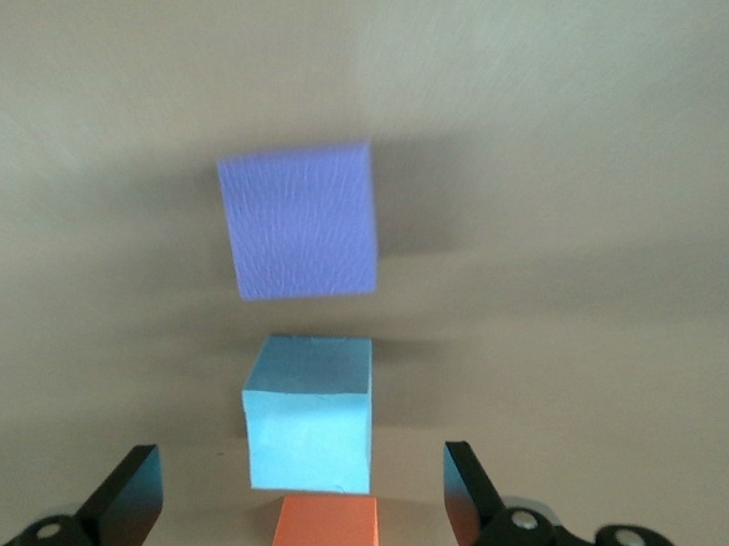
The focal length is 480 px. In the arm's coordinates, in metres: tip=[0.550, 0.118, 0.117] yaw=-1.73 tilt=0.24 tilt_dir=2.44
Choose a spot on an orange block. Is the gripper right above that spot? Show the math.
Orange block: at (327, 532)
Spot straight below the gripper: (339, 316)
Offset right in the picture ≈ -0.007 m
Offset up in the picture ≈ -0.139 m
Picture right, in the arm's axes = (cos(yaw), sin(yaw)) = (cos(-1.73), sin(-1.73)) = (-0.159, -0.987)
Picture up, in the arm's axes = (-sin(yaw), cos(yaw)) = (0.987, -0.159)
Move = offset right × picture right + offset up × picture up = -0.007 × (-0.159, -0.987) + (-0.139) × (0.987, -0.159) = (-0.136, 0.029) m
New position = tip + move = (0.550, 0.118) + (-0.136, 0.029) = (0.414, 0.147) m
Length of the move = √((-0.136)² + 0.029²) = 0.139 m
Lined up (within 0.02 m)? 0.139 ≥ 0.02, so no
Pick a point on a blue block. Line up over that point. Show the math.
Blue block: at (308, 392)
Spot straight below the gripper: (339, 316)
Offset right in the picture ≈ -0.009 m
Offset up in the picture ≈ -0.016 m
Picture right, in the arm's axes = (cos(yaw), sin(yaw)) = (cos(-1.73), sin(-1.73)) = (-0.159, -0.987)
Picture up, in the arm's axes = (-sin(yaw), cos(yaw)) = (0.987, -0.159)
Move = offset right × picture right + offset up × picture up = -0.009 × (-0.159, -0.987) + (-0.016) × (0.987, -0.159) = (-0.014, 0.011) m
New position = tip + move = (0.550, 0.118) + (-0.014, 0.011) = (0.536, 0.129) m
Length of the move = √((-0.014)² + 0.011²) = 0.018 m
Lined up already (within 0.02 m)? 0.018 < 0.02, so yes
